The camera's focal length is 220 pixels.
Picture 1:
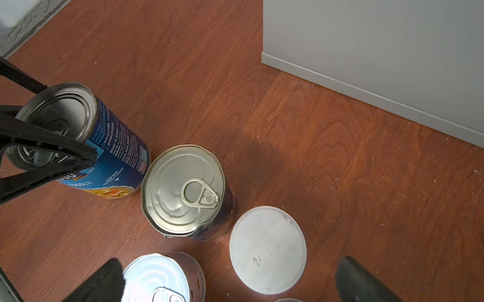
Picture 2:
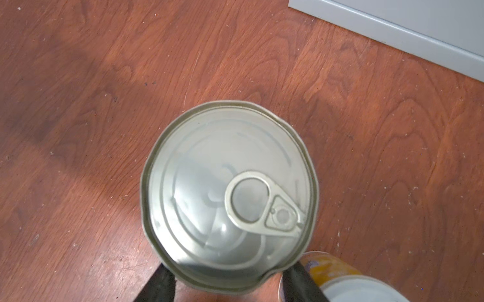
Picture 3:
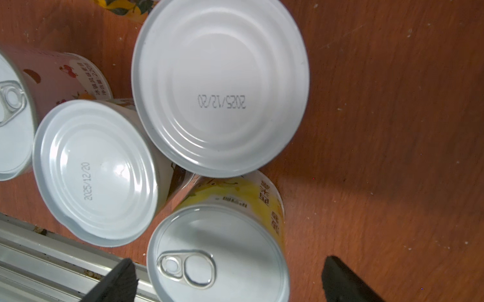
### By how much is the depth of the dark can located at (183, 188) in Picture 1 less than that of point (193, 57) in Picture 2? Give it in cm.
4.0 centimeters

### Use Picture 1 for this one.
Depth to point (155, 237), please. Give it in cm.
approx. 27.4 centimeters

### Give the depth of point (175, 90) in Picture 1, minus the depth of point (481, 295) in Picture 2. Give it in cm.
17.4 centimeters

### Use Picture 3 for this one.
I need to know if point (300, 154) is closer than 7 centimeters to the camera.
no

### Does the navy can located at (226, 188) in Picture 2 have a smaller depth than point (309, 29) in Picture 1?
yes

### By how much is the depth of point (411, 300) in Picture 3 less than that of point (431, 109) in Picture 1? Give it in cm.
10.7 centimeters

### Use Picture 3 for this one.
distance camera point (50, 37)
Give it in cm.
approx. 16.0 centimeters

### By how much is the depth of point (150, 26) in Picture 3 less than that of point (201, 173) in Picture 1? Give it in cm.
10.0 centimeters

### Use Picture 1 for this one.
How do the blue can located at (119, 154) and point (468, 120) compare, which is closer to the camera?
the blue can located at (119, 154)

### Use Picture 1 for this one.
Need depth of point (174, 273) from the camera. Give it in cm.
approx. 20.1 centimeters

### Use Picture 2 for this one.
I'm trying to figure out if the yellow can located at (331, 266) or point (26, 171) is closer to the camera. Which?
the yellow can located at (331, 266)

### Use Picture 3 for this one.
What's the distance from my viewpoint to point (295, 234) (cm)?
approx. 16.8 centimeters

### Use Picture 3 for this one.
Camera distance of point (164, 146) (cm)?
approx. 10.0 centimeters

